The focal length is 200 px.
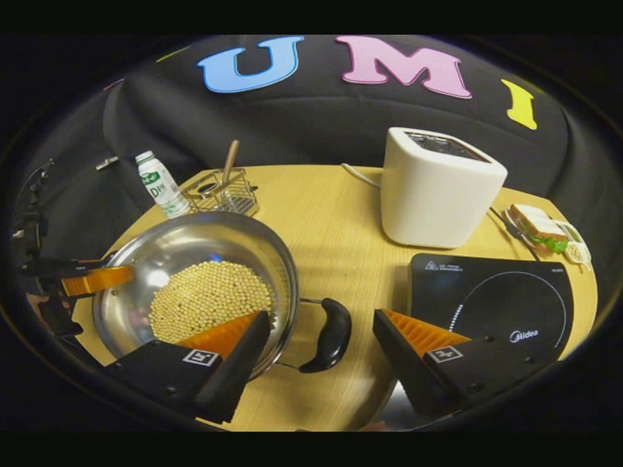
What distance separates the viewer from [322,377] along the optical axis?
0.465 feet

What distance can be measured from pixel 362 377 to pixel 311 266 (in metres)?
0.173

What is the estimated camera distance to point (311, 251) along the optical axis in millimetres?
282

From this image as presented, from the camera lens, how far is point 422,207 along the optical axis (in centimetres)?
19.1

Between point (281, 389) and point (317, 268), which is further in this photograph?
point (317, 268)

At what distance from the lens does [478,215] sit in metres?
0.168

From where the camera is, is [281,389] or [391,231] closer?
[281,389]

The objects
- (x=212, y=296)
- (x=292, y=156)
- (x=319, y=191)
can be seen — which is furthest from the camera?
(x=292, y=156)

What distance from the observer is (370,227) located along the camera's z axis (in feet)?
0.982

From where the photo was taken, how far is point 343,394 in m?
0.123

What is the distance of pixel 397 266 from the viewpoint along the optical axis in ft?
0.773

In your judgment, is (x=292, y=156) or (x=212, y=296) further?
(x=292, y=156)

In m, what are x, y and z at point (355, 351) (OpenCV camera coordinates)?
(0.044, 0.135, 0.160)

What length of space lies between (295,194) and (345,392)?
0.397 metres

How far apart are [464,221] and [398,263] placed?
113 millimetres

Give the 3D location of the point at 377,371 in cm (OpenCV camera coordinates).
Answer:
(6.5, 15.4, 13.7)

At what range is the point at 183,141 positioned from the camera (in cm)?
54.4

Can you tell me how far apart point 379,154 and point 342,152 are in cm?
11.2

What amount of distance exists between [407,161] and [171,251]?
30.5cm

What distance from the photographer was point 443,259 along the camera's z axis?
0.172 m

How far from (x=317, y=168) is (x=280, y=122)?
24.1 cm

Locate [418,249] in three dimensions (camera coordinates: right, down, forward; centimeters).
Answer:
(15.2, 2.3, 24.9)

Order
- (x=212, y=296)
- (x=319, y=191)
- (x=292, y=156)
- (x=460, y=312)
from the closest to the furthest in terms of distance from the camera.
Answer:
1. (x=460, y=312)
2. (x=212, y=296)
3. (x=319, y=191)
4. (x=292, y=156)
